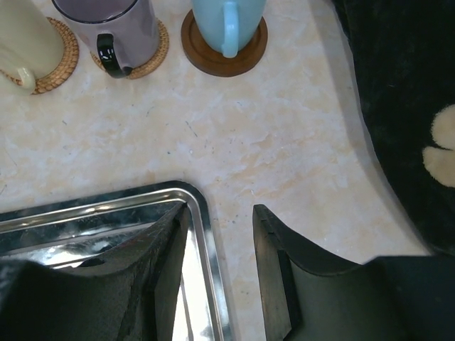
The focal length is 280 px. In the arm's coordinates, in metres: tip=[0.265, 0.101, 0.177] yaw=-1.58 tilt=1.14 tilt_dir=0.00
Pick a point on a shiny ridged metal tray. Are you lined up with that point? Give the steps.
Shiny ridged metal tray: pixel (55, 234)
Where the gripper would land if it went straight down: (225, 230)
Error right in the image ≈ -0.185 m
Error up in the image ≈ -0.006 m
Image right, in the arm's axes = (cos(yaw), sin(yaw)) = (cos(-1.58), sin(-1.58)) = (-0.009, -1.000)
Image up, in the arm's axes = (-sin(yaw), cos(yaw)) = (1.000, -0.009)
Move = error right × image right + error up × image up = -0.185 × (-0.009, -1.000) + (-0.006) × (1.000, -0.009) = (-0.004, 0.185) m
New position = tip + move = (0.265, 0.101) + (-0.004, 0.185) = (0.261, 0.286) m
Length of the move = √((-0.004)² + 0.185²) = 0.185 m
Lined up (within 0.02 m)? 0.185 ≥ 0.02, so no
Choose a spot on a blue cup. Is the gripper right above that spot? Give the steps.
Blue cup: pixel (228, 23)
Where the gripper would land if it went straight down: (225, 230)
Error right in the image ≈ 0.004 m
Error up in the image ≈ 0.169 m
Image right, in the arm's axes = (cos(yaw), sin(yaw)) = (cos(-1.58), sin(-1.58)) = (-0.009, -1.000)
Image up, in the arm's axes = (-sin(yaw), cos(yaw)) = (1.000, -0.009)
Move = error right × image right + error up × image up = 0.004 × (-0.009, -1.000) + 0.169 × (1.000, -0.009) = (0.169, -0.006) m
New position = tip + move = (0.265, 0.101) + (0.169, -0.006) = (0.434, 0.095) m
Length of the move = √(0.169² + (-0.006)²) = 0.169 m
Lined up (within 0.02 m)? 0.169 ≥ 0.02, so no
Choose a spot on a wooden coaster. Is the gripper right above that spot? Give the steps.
Wooden coaster: pixel (209, 60)
Where the gripper would land if it went straight down: (225, 230)
Error right in the image ≈ -0.020 m
Error up in the image ≈ 0.200 m
Image right, in the arm's axes = (cos(yaw), sin(yaw)) = (cos(-1.58), sin(-1.58)) = (-0.009, -1.000)
Image up, in the arm's axes = (-sin(yaw), cos(yaw)) = (1.000, -0.009)
Move = error right × image right + error up × image up = -0.020 × (-0.009, -1.000) + 0.200 × (1.000, -0.009) = (0.200, 0.018) m
New position = tip + move = (0.265, 0.101) + (0.200, 0.018) = (0.465, 0.119) m
Length of the move = √(0.200² + 0.018²) = 0.201 m
Lined up (within 0.02 m)? 0.201 ≥ 0.02, so no
